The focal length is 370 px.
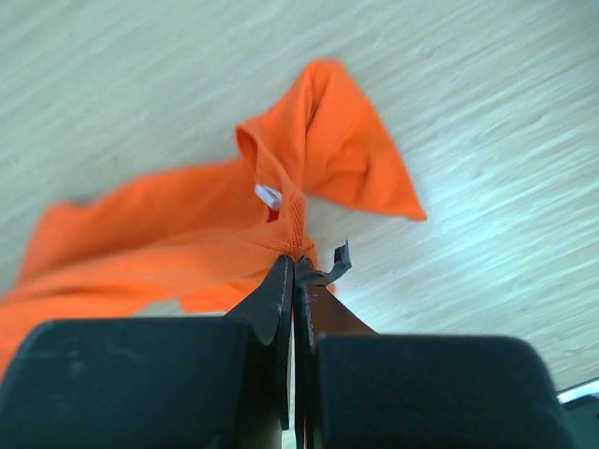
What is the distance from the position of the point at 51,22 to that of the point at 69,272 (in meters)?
0.278

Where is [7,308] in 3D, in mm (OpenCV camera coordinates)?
(-308, 88, 381)

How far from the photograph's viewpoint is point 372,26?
0.354 m

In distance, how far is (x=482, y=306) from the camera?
35.5cm

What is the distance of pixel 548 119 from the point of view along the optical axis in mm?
336

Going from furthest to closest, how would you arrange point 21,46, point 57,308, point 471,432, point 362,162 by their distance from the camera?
point 21,46, point 57,308, point 362,162, point 471,432

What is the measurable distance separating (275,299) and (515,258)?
328 mm

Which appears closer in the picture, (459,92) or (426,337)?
(426,337)

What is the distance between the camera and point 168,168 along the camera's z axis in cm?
39.3

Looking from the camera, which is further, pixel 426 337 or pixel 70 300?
pixel 70 300

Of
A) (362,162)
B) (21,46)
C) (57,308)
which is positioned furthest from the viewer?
(21,46)

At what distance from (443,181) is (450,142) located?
1.50 inches

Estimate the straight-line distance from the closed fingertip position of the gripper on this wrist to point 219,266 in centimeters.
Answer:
18.5

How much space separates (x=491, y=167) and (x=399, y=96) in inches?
4.38

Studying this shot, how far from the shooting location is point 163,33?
38.5 cm

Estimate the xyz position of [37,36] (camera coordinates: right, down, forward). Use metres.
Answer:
(-0.294, -0.209, 0.405)

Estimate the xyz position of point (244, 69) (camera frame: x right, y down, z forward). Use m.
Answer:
(-0.058, -0.159, 0.375)

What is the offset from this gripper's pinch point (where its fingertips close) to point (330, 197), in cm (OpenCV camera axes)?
(3.2, -4.3, 20.6)

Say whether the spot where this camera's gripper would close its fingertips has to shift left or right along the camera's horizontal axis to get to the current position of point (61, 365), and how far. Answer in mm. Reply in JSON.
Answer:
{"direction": "left", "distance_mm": 18}

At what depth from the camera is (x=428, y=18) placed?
34.6 centimetres

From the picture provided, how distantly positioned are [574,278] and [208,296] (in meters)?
0.353

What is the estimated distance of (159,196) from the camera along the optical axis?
37.9cm

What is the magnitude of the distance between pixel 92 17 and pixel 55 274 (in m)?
0.279

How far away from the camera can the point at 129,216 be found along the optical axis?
38.3 centimetres

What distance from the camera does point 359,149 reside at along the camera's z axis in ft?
1.129

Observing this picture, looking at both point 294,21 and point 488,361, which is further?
point 294,21

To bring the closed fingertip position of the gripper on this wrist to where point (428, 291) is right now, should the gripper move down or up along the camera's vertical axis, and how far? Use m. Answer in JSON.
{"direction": "down", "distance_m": 0.049}
